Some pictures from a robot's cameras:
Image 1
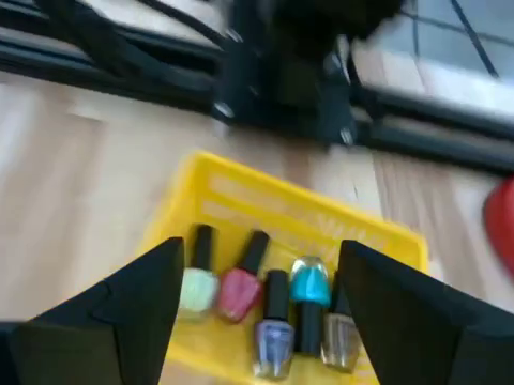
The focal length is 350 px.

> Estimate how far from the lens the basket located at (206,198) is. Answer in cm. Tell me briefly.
Its depth is about 22.8 cm.
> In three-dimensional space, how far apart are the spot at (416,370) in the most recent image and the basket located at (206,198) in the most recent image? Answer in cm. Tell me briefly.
approx 17.3 cm
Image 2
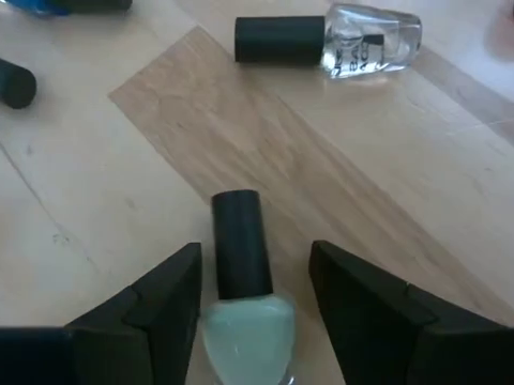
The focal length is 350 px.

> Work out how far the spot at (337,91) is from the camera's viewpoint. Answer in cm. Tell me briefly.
About 13.0 cm from the camera.
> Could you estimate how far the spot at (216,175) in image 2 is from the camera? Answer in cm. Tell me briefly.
Close to 12.0 cm.
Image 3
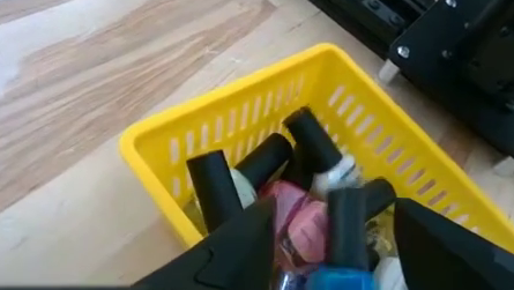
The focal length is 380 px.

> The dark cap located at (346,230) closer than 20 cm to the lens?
yes
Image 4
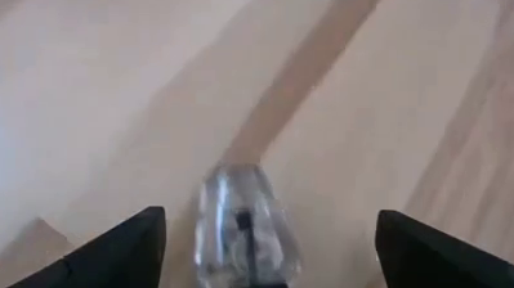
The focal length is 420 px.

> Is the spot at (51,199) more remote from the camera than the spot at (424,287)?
yes
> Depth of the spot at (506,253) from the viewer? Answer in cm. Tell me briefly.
I'd say 12.1 cm.
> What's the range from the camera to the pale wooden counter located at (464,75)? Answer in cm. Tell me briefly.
It's 15.8 cm away.
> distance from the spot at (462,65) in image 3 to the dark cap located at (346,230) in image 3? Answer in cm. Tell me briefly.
Roughly 18.5 cm in a straight line.
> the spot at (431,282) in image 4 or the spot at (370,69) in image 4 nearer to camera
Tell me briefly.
Should be the spot at (431,282) in image 4.
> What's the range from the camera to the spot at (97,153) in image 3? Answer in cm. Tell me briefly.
I'd estimate 18.6 cm.
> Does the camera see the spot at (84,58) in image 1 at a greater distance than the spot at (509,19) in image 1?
no
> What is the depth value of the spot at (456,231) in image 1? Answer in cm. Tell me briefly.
I'd estimate 31.0 cm.
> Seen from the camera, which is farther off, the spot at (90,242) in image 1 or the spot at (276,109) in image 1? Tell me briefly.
The spot at (276,109) in image 1 lies farther out.
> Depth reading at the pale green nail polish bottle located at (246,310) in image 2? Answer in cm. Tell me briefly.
I'd say 9.5 cm.
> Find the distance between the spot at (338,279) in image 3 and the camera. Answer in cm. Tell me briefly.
The spot at (338,279) in image 3 sits about 11.6 cm away.
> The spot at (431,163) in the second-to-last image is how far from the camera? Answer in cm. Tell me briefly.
Estimated at 16.7 cm.
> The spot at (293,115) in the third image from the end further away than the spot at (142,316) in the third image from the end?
yes
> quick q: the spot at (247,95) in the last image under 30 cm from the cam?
yes
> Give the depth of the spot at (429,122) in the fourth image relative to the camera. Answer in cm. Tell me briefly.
Close to 14.5 cm.
